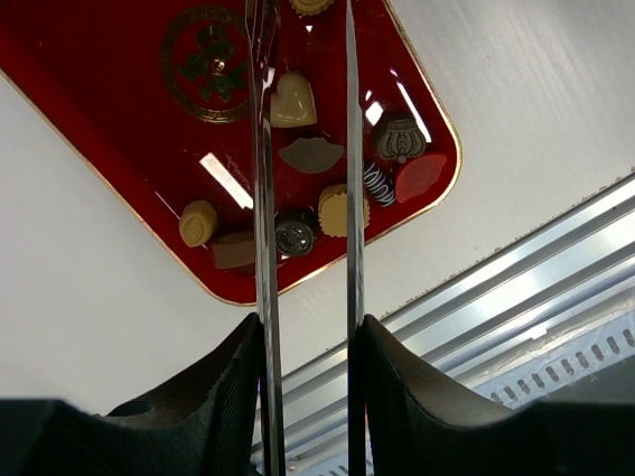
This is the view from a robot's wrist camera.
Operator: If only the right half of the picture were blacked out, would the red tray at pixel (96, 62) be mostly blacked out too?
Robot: no
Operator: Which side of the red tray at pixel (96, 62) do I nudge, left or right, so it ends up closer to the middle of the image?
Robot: left
